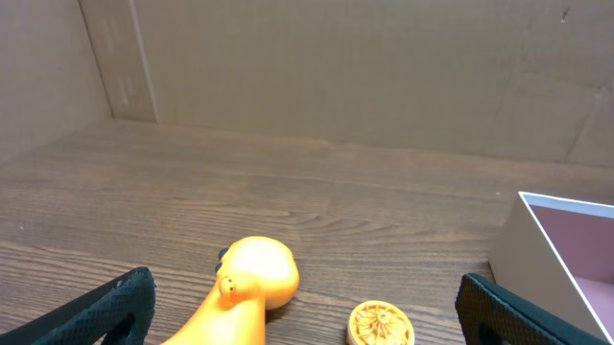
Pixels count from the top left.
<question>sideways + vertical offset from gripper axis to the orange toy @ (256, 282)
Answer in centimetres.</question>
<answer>Move the gripper 3.8 centimetres left and 10.2 centimetres down.</answer>
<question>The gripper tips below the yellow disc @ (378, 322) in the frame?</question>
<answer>No.</answer>
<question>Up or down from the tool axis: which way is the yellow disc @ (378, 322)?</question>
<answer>You'd move down.</answer>
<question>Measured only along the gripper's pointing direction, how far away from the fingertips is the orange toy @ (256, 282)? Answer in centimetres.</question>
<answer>10.1 centimetres from the fingertips.</answer>
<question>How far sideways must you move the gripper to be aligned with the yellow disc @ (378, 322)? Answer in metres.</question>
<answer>0.057 metres right.</answer>
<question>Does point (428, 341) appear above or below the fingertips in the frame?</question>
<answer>In the frame, point (428, 341) is below the fingertips.</answer>
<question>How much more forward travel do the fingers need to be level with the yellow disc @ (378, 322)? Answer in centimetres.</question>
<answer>Around 10.1 centimetres to go.</answer>
